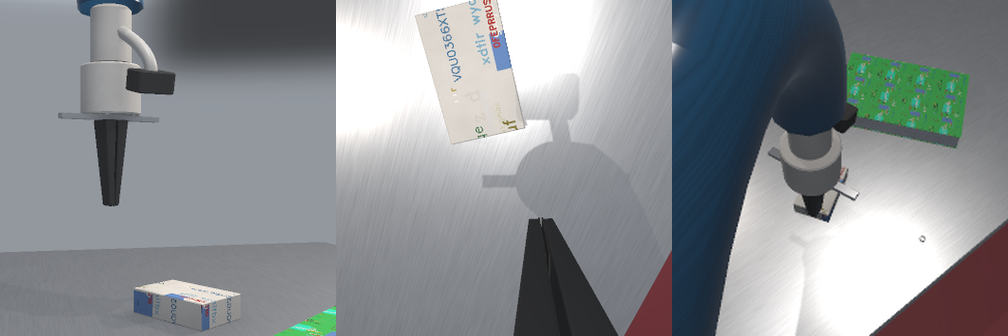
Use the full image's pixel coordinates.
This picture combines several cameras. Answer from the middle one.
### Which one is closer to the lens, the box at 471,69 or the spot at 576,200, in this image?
The box at 471,69 sits closer.

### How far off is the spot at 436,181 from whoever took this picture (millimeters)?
Somewhere near 250 millimeters.

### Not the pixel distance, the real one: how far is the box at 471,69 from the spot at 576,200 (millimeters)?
That's roughly 150 millimeters.

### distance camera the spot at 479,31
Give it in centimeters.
Maybe 18.9 centimeters.

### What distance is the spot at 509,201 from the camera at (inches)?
It's 9.9 inches away.

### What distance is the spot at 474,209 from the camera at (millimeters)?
It's 256 millimeters away.

